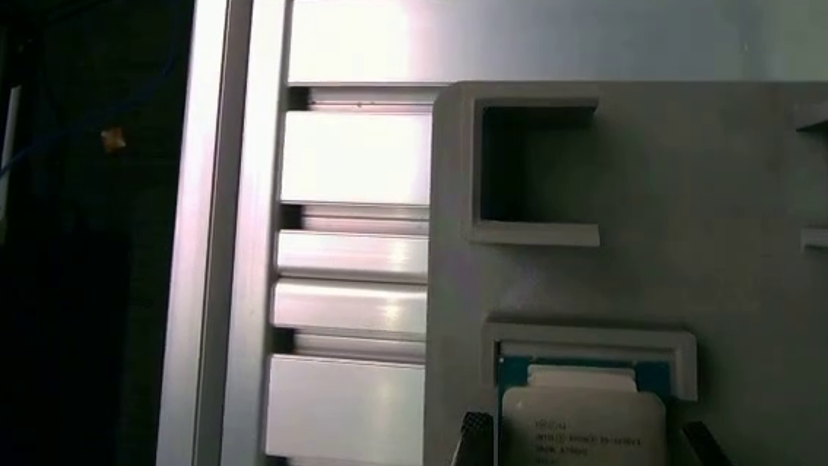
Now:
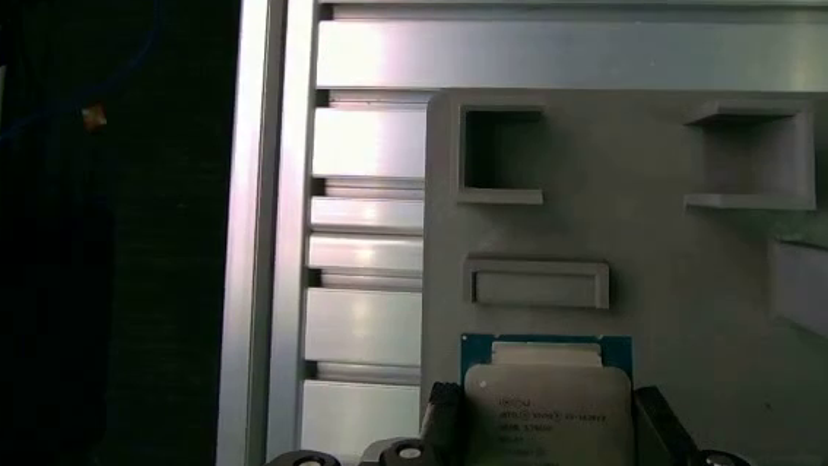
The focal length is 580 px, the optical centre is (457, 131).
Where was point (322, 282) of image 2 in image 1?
[293, 346]
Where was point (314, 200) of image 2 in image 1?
[283, 235]
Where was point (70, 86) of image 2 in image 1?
[89, 106]
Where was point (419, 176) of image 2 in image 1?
[424, 203]
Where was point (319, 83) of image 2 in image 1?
[292, 79]
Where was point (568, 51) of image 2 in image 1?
[628, 32]
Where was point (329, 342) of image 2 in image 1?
[300, 429]
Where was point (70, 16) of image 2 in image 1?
[91, 35]
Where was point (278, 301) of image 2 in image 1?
[233, 368]
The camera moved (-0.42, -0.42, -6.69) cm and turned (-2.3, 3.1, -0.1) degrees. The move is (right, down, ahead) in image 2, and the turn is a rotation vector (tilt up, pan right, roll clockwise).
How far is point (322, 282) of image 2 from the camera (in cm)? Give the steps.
In image 1: (293, 346)
Lens distortion: small
Without the rotation = (293, 346) rotated by (2.3, -3.1, 0.1) degrees = (261, 323)
Parallax in x = 261 − 322 = -61 px
Pixels from centre = 261 − 457 = -196 px
Depth = (focal length × move right − pixels from centre × move ahead) / parallax = (580 × (-0.42) − (-196) × (-6.69)) / (-61) = (-243.6 − 1311.24) / (-61) = -1554.84 / (-61) = 25.5 cm
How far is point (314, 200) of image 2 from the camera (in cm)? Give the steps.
In image 1: (283, 235)
Lens distortion: small
Without the rotation = (283, 235) rotated by (2.3, -3.1, 0.1) degrees = (249, 212)
Parallax in x = 249 − 314 = -65 px
Pixels from centre = 249 − 457 = -208 px
Depth = (focal length × move right − pixels from centre × move ahead) / parallax = (580 × (-0.42) − (-208) × (-6.69)) / (-65) = (-243.6 − 1391.52) / (-65) = -1635.12 / (-65) = 25.2 cm
